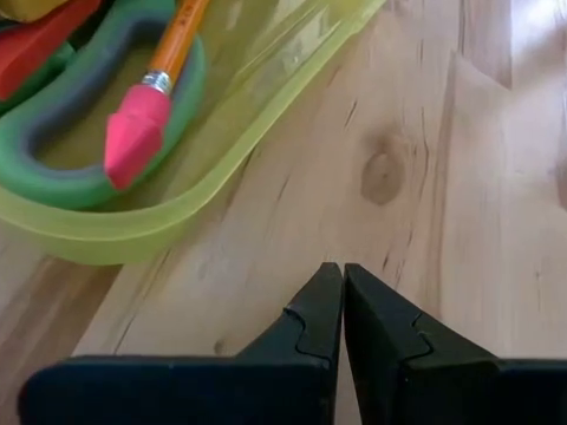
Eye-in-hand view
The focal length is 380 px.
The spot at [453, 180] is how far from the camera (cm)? 16.9
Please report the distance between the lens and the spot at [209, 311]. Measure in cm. 10.9
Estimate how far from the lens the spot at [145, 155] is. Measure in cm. 10.4
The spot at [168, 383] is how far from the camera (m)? 0.034
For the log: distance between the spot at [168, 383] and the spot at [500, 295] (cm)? 15.2
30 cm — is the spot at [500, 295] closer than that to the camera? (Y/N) Y
